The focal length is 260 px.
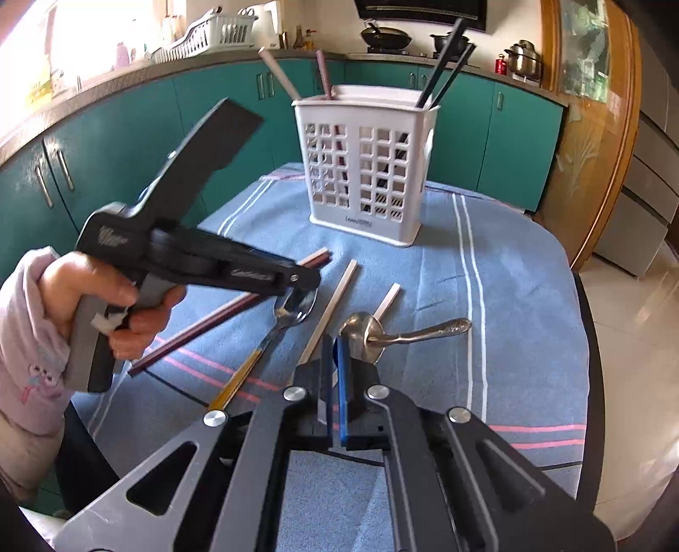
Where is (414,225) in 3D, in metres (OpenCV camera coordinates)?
(0.090, -0.058, 0.290)

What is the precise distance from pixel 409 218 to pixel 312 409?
0.241 metres

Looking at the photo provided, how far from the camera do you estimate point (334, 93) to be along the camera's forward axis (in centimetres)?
26.8

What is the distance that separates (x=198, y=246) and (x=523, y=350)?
26.5cm

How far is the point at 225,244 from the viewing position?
12.5cm

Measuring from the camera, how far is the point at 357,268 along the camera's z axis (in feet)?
0.913

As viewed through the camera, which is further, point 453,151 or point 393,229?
point 453,151

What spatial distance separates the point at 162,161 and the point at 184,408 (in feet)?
2.045

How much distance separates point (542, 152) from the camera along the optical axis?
100.8cm

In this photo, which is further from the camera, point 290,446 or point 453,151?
point 453,151

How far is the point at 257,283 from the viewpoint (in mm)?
142

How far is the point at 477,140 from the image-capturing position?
117.4cm

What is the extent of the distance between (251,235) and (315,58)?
113.5 centimetres

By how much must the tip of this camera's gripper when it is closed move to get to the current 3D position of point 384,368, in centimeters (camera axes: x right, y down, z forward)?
(3.7, 3.8, 6.7)

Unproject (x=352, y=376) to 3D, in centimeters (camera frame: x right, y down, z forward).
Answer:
(0.6, 3.7, 9.2)

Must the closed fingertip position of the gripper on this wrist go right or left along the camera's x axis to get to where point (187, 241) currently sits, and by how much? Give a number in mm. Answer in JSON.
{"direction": "left", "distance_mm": 72}

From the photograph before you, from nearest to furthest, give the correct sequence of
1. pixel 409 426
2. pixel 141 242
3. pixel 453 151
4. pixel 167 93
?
pixel 409 426 → pixel 141 242 → pixel 167 93 → pixel 453 151

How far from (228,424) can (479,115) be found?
1.583m

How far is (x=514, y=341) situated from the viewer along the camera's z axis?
0.651ft

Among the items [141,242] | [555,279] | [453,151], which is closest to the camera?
[141,242]

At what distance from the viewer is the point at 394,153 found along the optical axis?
0.743 ft

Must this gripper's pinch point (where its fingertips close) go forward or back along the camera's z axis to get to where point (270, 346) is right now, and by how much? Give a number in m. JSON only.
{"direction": "forward", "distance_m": 0.083}

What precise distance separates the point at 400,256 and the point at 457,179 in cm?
140.1

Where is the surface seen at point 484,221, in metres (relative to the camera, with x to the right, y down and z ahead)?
(0.204, -0.074, 0.315)

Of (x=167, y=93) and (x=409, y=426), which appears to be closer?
(x=409, y=426)

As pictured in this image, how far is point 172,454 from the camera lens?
4.7 centimetres

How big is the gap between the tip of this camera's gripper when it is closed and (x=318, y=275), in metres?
0.103
